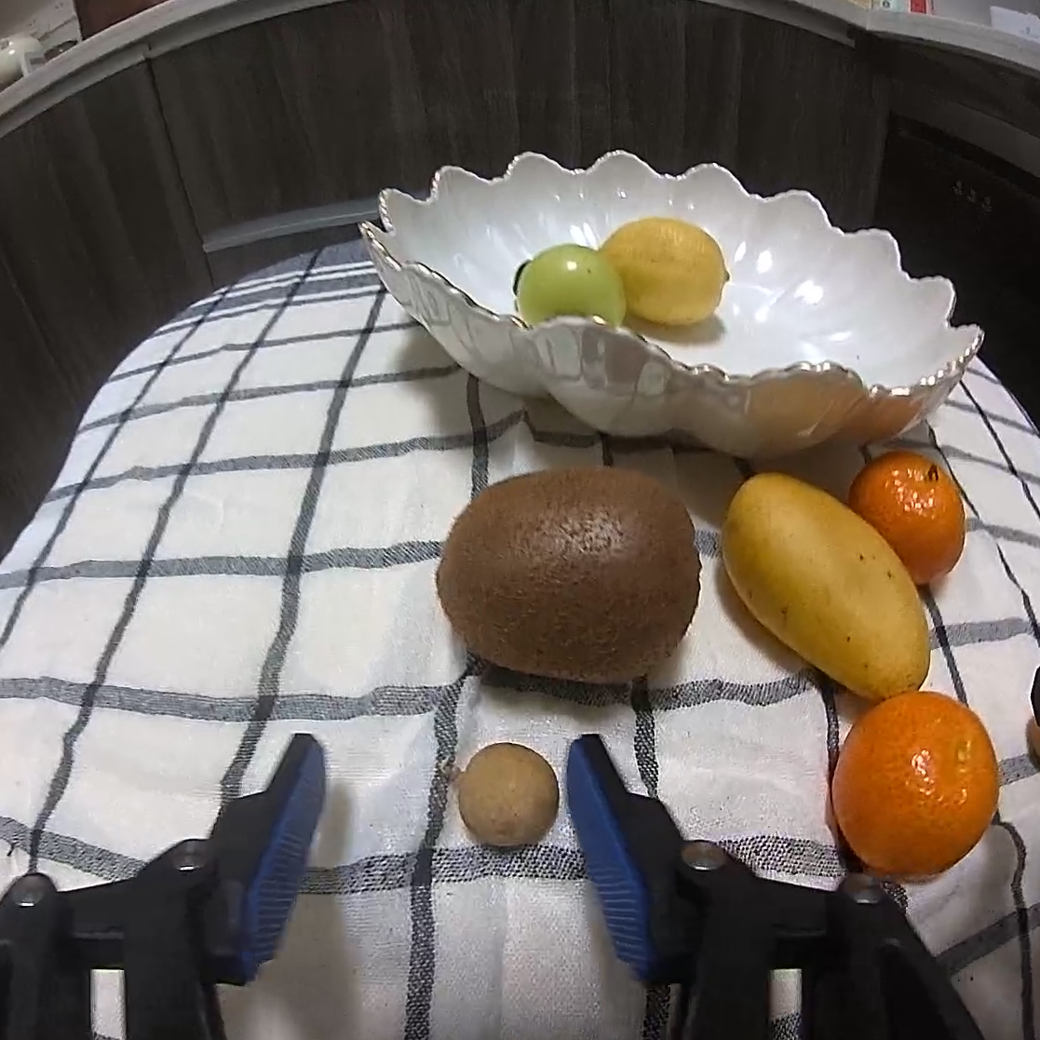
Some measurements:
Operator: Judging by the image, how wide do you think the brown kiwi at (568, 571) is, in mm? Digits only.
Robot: 59
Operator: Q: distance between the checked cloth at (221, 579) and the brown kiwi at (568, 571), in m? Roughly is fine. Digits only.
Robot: 0.12
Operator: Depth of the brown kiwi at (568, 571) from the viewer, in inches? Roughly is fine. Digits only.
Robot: 5
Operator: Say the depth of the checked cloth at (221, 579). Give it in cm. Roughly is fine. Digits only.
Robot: 18
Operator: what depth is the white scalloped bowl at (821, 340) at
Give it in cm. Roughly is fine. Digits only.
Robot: 23
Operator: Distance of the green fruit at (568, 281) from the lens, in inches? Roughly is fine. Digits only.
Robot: 8
